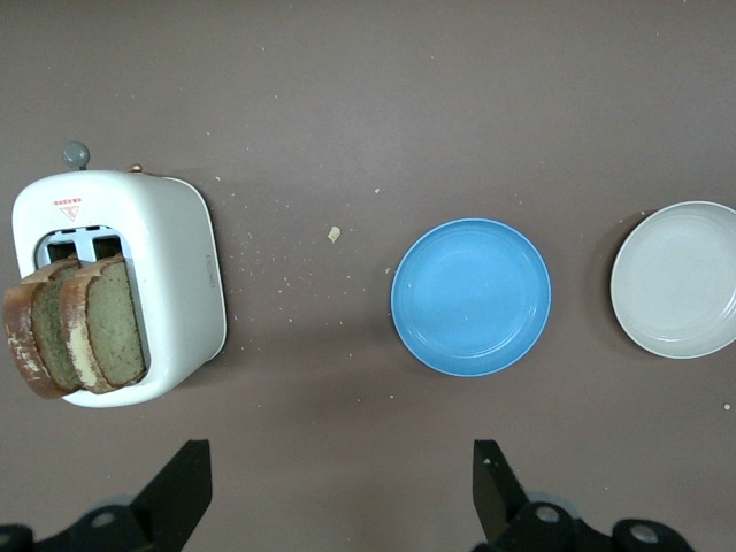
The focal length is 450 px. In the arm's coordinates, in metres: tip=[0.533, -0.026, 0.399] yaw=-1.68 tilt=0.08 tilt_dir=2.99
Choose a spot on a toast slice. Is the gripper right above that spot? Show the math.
Toast slice: at (37, 344)
Going straight down, the gripper lands at: (364, 277)
Gap right in the picture ~ -0.248 m
Gap up in the picture ~ -0.011 m
Picture right, in the arm's axes = (cos(yaw), sin(yaw)) = (cos(-1.68), sin(-1.68)) = (-0.109, -0.994)
Picture up, in the arm's axes = (-sin(yaw), cos(yaw)) = (0.994, -0.109)
Move = gap right * picture right + gap up * picture up = -0.248 * (-0.109, -0.994) + (-0.011) * (0.994, -0.109) = (0.016, 0.248) m
Goal = tip + move = (0.533, -0.026) + (0.016, 0.248) = (0.549, 0.222) m
Distance to move = sqrt(0.016**2 + 0.248**2) = 0.249 m
Lined up (within 0.02 m)? 0.249 >= 0.02, so no
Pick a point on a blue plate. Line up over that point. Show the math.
Blue plate: at (472, 292)
Going straight down, the gripper lands at: (364, 277)
Gap right in the picture ~ 0.136 m
Gap up in the picture ~ -0.020 m
Picture right, in the arm's axes = (cos(yaw), sin(yaw)) = (cos(-1.68), sin(-1.68)) = (-0.109, -0.994)
Picture up, in the arm's axes = (-sin(yaw), cos(yaw)) = (0.994, -0.109)
Move = gap right * picture right + gap up * picture up = 0.136 * (-0.109, -0.994) + (-0.020) * (0.994, -0.109) = (-0.035, -0.133) m
Goal = tip + move = (0.533, -0.026) + (-0.035, -0.133) = (0.498, -0.159) m
Distance to move = sqrt((-0.035)**2 + (-0.133)**2) = 0.138 m
Lined up before moving (within 0.02 m)? 0.138 >= 0.02, so no
